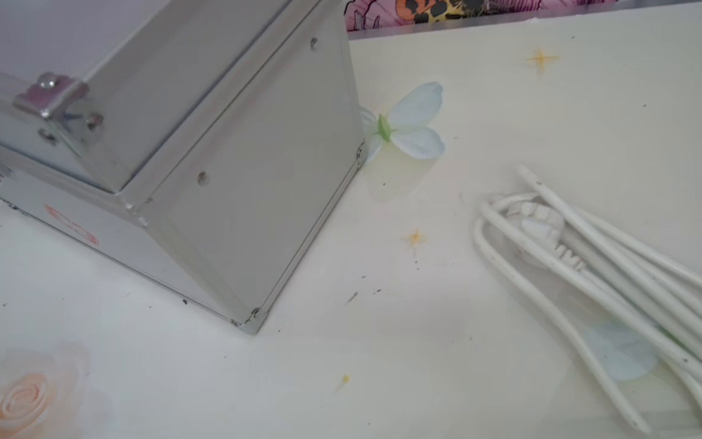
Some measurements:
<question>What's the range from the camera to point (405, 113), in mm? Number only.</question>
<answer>351</answer>
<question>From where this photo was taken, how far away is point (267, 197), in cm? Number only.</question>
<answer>23.3</answer>
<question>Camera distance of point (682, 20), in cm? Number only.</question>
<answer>35.3</answer>
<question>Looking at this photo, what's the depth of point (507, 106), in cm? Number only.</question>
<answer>33.3</answer>
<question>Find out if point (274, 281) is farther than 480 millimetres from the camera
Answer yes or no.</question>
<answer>no</answer>
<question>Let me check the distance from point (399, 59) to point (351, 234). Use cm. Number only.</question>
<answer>18.1</answer>
